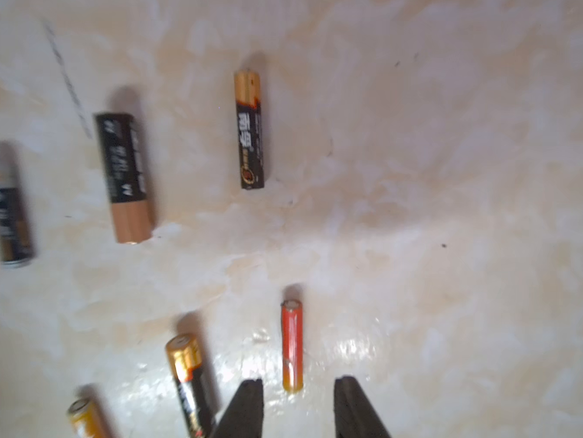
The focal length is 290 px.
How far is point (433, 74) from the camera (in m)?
0.13
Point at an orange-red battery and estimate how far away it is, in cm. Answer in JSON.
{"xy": [291, 307], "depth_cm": 13.6}
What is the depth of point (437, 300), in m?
0.15
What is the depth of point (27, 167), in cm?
12.4
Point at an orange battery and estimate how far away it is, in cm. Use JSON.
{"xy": [83, 412], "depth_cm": 14.3}
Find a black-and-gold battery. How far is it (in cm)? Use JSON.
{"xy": [184, 347], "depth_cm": 13.6}
